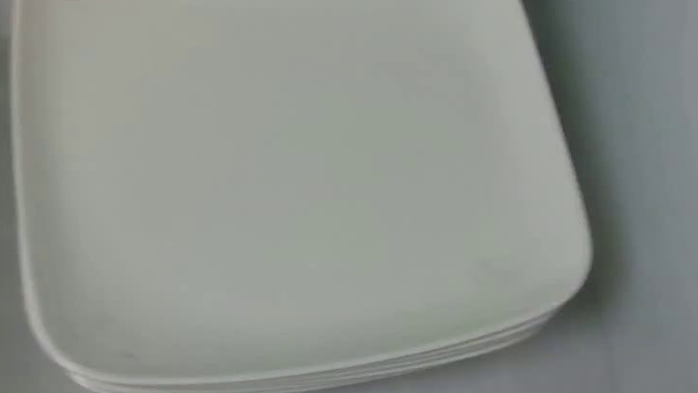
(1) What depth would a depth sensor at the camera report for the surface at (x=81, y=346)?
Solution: around 33 cm
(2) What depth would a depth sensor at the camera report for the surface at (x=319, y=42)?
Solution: around 43 cm
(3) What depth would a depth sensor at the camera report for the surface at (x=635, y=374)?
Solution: around 39 cm
